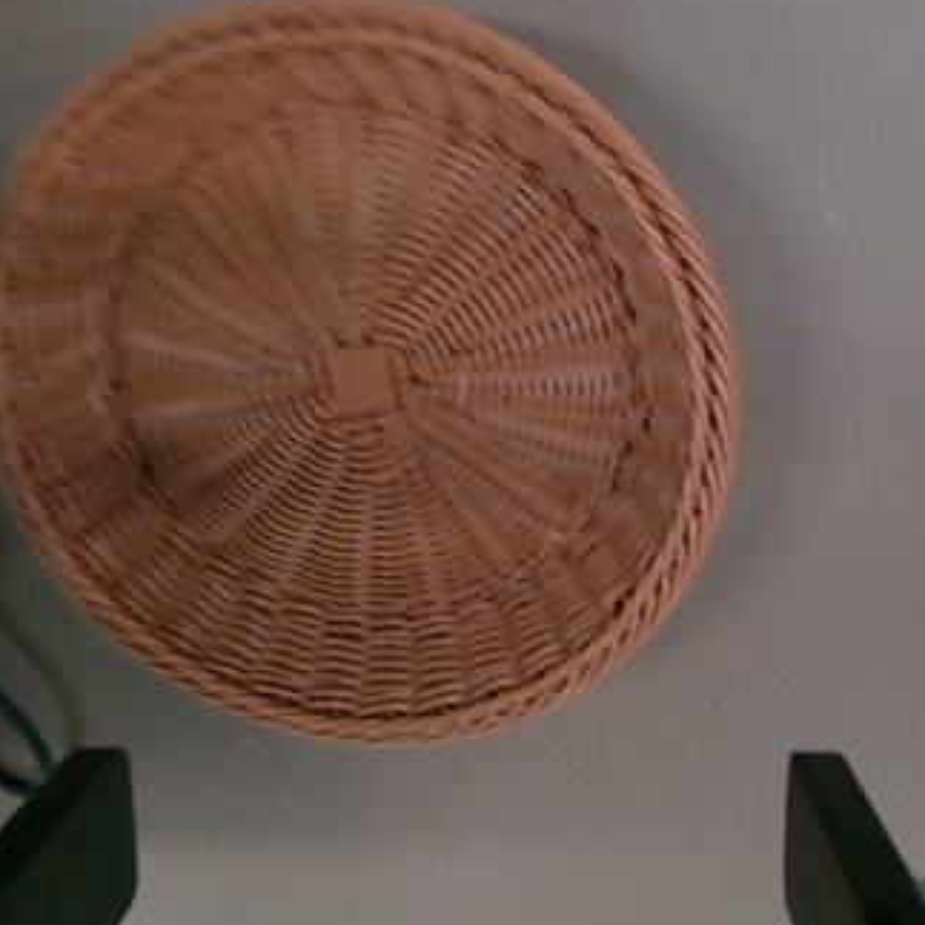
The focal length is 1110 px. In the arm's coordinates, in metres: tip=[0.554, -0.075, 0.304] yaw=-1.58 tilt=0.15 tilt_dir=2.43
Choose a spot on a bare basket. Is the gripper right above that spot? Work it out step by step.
Bare basket: pixel (362, 376)
Going straight down, the gripper lands at: (589, 338)
Gap right in the picture ≈ -0.092 m
Gap up in the picture ≈ -0.017 m
Picture right, in the arm's axes = (cos(yaw), sin(yaw)) = (cos(-1.58), sin(-1.58)) = (-0.009, -1.000)
Picture up, in the arm's axes = (-sin(yaw), cos(yaw)) = (1.000, -0.009)
Move = gap right · picture right + gap up · picture up = -0.092 · (-0.009, -1.000) + (-0.017) · (1.000, -0.009) = (-0.016, 0.092) m
Goal = tip + move = (0.554, -0.075) + (-0.016, 0.092) = (0.538, 0.017) m
Distance to move = √((-0.016)² + 0.092²) = 0.093 m
Lined up (within 0.02 m)? 0.093 ≥ 0.02, so no
